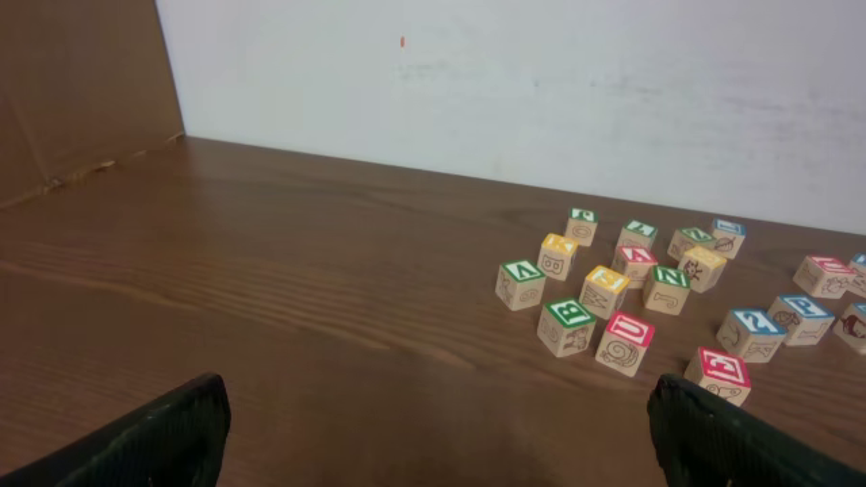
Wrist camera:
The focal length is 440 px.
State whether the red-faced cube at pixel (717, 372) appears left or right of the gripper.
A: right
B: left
A: right
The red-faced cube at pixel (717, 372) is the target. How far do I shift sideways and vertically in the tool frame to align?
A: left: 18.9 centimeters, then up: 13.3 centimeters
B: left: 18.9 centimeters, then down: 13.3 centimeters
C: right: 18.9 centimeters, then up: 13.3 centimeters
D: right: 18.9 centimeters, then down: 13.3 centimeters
D: right: 18.9 centimeters, then down: 13.3 centimeters
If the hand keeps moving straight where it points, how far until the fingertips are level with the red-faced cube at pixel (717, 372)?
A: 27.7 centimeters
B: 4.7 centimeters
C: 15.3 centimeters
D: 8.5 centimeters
C: 15.3 centimeters
